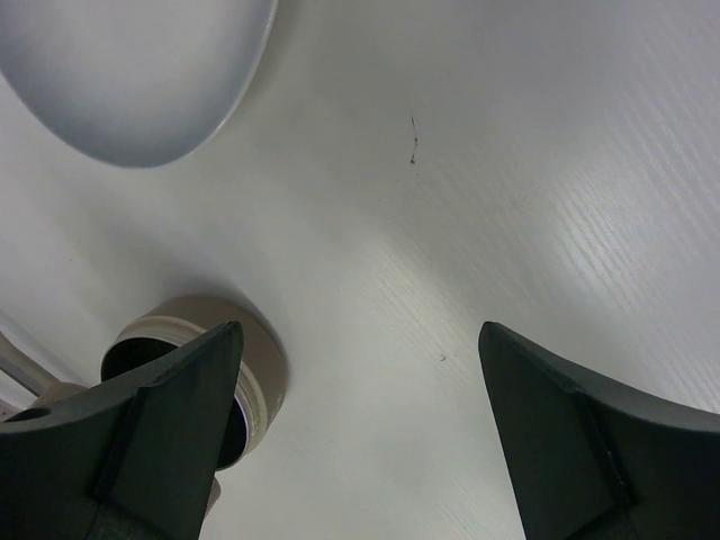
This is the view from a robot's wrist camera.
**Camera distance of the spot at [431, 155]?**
22.4 cm

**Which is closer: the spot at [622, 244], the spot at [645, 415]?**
The spot at [645, 415]

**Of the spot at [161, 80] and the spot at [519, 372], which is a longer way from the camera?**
The spot at [161, 80]

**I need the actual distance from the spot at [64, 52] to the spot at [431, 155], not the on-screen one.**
21.1 cm

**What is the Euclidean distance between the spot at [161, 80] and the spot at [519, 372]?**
23.7 cm

